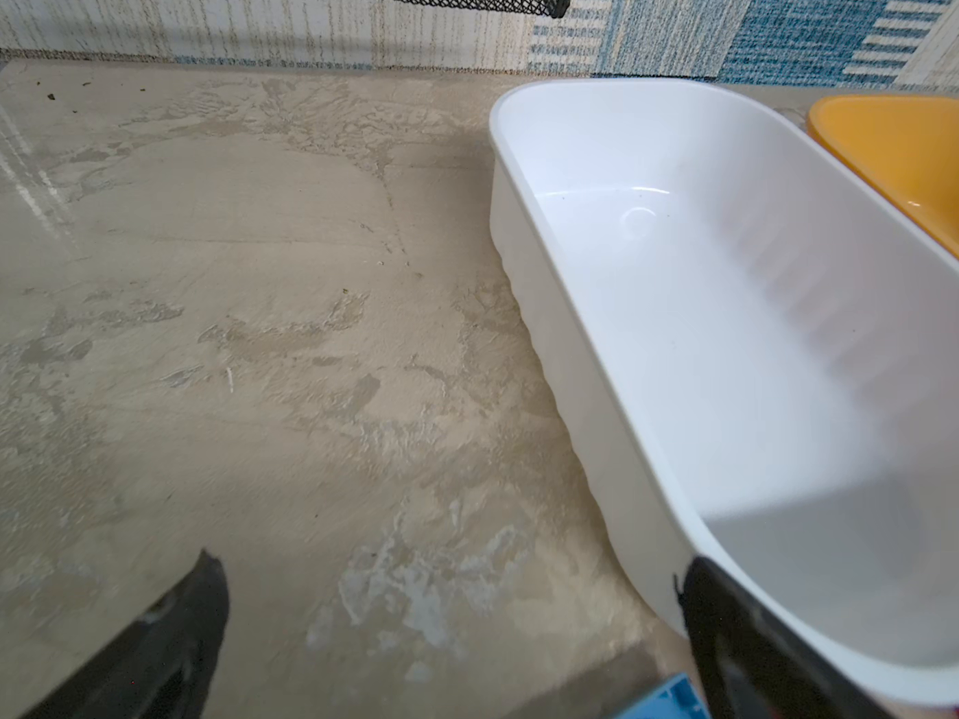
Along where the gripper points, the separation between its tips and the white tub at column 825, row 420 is 98 millimetres.
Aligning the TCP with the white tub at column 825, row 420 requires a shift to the right.
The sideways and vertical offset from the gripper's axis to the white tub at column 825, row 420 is 160 millimetres right and 41 millimetres down.
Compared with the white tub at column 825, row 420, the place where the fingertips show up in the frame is lower.
